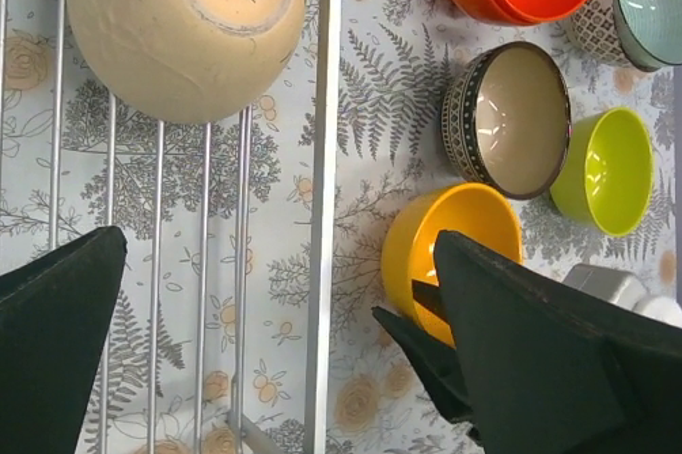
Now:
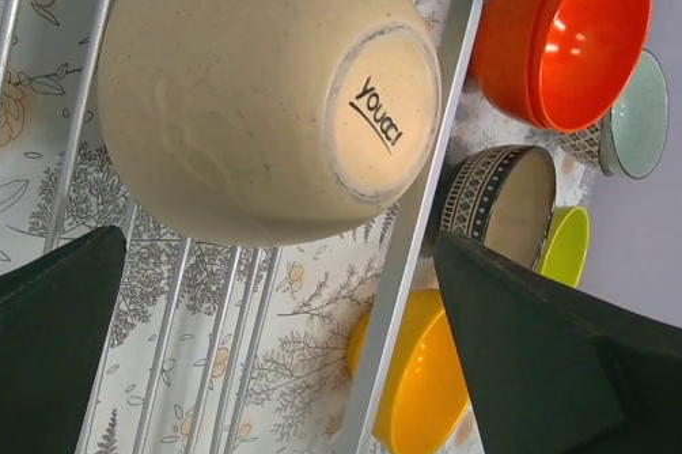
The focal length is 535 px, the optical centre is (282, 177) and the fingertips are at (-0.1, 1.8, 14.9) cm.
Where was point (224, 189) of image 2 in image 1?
[141, 47]
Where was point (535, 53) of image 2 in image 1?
out of view
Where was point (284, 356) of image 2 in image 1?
[311, 262]
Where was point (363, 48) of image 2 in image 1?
out of view
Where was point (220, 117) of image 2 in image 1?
out of view
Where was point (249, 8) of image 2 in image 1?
out of view
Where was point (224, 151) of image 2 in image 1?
[130, 18]
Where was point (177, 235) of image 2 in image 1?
[182, 150]
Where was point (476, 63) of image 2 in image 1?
out of view
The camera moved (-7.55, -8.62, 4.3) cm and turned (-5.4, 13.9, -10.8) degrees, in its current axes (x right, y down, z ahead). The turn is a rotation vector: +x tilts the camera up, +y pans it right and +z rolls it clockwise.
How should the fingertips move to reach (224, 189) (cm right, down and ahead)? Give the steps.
Same point in image 1: (141, 47)
Lens distortion: small
With the camera's turn undone = (141, 47) rotated by (5.4, -13.9, 10.8) degrees = (20, -64)
Shift in y = -64 - 189 = -253 px
Pixels from centre = -64 - 177 = -241 px
Depth = (focal length * move down - pixels from centre * move ahead) / shift = (535 * (-8.62) - (-241) * 4.3) / (-253) = (-4611.7 - (-1036.3)) / (-253) = -3575.4 / (-253) = 14.1 cm
Right of the camera = (x - centre x) * depth / focal length = (224 - 282) * 14.1 / 535 = -1.5 cm
Down from the camera = (y - centre y) * depth / focal length = (189 - 177) * 14.1 / 535 = 0.3 cm
From the fingertips = (right, down, depth) - fingertips = (-1.5, 0.3, 14.1) - (-0.1, 1.8, 14.9) = (-1.4, -1.5, -0.8) cm
Between the fingers? maybe
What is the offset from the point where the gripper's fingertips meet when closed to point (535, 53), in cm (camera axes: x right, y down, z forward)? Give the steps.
Same point in image 1: out of view, so can't triangulate
Depth by eye ≈ 30.7 cm
Right of the camera ≈ 14.7 cm
Down from the camera ≈ -7.2 cm
From the fingertips = (right, down, depth) - fingertips = (14.7, -7.2, 30.7) - (-0.1, 1.8, 14.9) = (14.8, -9.0, 15.8) cm
Between the fingers? no
